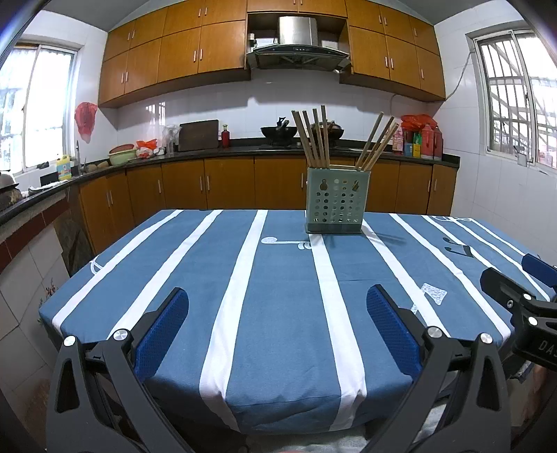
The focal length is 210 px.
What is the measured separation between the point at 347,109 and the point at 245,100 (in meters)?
1.01

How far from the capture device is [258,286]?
298mm

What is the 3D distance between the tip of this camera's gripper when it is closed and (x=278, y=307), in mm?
144

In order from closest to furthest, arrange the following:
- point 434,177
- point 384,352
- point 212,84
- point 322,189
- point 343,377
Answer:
point 343,377 < point 384,352 < point 322,189 < point 434,177 < point 212,84

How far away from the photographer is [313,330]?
8.64 inches

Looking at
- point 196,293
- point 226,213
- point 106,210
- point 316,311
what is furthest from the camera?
point 106,210

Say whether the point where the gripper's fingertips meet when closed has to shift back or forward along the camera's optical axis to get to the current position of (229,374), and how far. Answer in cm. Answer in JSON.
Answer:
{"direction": "forward", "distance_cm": 3.4}

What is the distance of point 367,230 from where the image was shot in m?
0.49

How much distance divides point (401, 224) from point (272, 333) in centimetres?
47.3

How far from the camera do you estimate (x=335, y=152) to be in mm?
1492

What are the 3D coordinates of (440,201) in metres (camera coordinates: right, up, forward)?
(1.568, 0.232, 1.626)

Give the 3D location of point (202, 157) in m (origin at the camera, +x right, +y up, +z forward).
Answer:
(-0.563, 0.508, 1.473)

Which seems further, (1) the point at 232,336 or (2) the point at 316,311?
(2) the point at 316,311

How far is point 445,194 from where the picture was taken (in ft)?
5.25

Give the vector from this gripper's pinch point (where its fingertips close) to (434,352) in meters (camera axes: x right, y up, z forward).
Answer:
(0.058, -0.012, -0.077)

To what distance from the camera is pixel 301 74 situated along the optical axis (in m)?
1.73

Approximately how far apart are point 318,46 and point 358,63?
0.40 meters

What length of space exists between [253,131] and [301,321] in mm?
2005

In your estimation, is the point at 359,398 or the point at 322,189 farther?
the point at 322,189

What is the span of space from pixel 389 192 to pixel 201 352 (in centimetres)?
178.0

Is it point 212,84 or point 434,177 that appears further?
point 212,84

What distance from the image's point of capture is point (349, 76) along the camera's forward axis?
1.53 m

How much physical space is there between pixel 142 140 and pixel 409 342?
102.53 inches

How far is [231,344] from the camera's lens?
0.20m

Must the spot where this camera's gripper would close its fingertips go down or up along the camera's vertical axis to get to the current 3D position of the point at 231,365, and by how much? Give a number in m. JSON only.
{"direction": "down", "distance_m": 0.102}

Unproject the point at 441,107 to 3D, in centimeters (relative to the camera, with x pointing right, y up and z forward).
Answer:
(177.0, 128.0, 154.8)

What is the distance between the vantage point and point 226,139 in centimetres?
190.2
